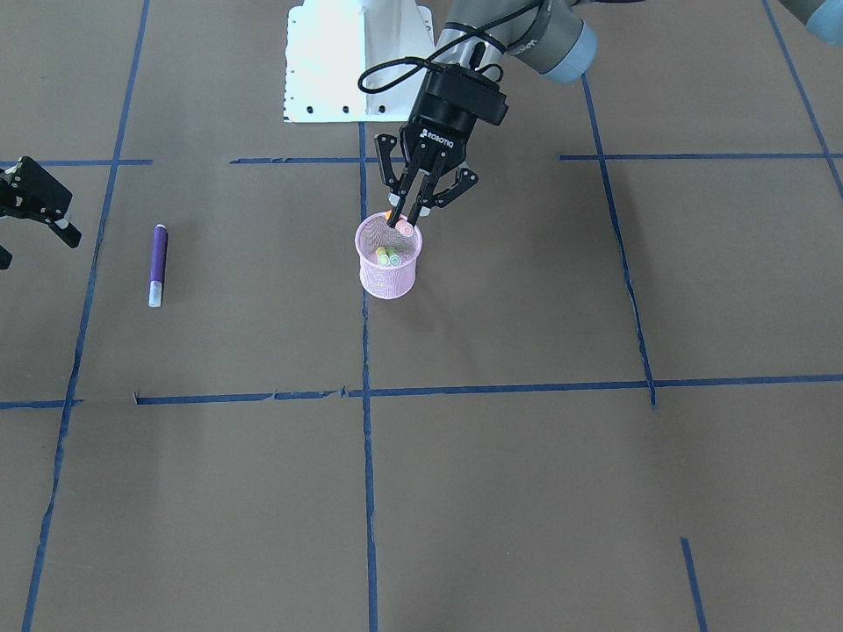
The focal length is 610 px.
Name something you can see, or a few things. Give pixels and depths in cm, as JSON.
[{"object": "purple highlighter pen", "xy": [160, 243], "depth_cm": 90.5}]
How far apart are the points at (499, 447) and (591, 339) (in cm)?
21.6
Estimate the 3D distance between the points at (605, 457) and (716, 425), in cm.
17.0
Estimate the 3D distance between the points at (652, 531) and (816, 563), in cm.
20.8
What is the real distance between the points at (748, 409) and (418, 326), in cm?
47.6
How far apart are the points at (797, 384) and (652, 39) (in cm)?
68.0
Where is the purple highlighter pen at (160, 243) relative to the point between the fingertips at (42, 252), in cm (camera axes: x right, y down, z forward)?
3.5, -3.9, 23.3
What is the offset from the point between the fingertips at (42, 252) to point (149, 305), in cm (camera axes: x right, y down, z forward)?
3.4, 5.5, 19.9
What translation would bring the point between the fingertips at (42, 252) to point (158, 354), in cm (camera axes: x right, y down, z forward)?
5.8, 12.3, 17.2
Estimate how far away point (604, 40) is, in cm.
113.2
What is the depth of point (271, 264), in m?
0.913
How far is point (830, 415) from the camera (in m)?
0.849
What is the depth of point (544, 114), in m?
1.057
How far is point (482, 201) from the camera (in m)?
0.972
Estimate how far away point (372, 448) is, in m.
0.805
